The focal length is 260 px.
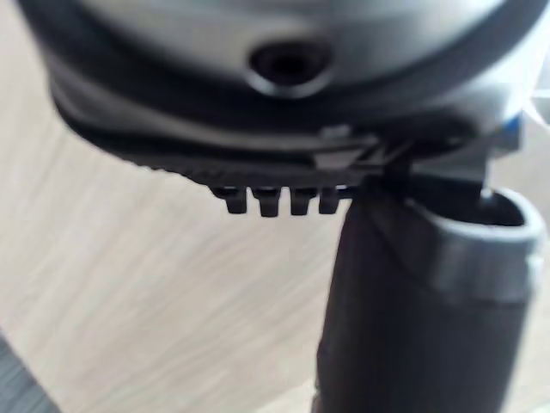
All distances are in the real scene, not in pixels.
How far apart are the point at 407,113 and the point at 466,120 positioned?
0.011 metres

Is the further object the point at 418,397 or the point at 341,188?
the point at 341,188

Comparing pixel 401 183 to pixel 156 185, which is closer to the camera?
pixel 401 183

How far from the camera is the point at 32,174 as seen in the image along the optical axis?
30.9 cm

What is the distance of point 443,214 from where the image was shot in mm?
48

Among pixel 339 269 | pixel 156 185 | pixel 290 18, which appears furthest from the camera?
pixel 156 185

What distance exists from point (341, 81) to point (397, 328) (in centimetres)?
4.4

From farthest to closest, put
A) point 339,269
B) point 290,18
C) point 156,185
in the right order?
point 156,185
point 339,269
point 290,18

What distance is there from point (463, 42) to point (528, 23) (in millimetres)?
11

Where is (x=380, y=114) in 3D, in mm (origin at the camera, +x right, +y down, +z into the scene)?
(15, -17, 41)

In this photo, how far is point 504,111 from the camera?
0.044 m

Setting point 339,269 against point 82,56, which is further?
point 339,269

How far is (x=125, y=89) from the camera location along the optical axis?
38 mm

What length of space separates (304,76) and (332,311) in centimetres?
5.0

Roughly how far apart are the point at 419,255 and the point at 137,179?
381 millimetres

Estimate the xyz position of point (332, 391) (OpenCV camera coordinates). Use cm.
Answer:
(1.1, 3.9, 6.0)

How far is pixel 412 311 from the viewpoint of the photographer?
46 millimetres

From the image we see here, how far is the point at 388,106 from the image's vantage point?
0.040 metres

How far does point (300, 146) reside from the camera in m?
0.044

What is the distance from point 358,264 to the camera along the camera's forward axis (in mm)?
56

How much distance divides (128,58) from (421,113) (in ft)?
0.147

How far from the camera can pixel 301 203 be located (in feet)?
0.390

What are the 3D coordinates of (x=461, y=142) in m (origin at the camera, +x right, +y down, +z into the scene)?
(0.030, -0.014, 0.044)
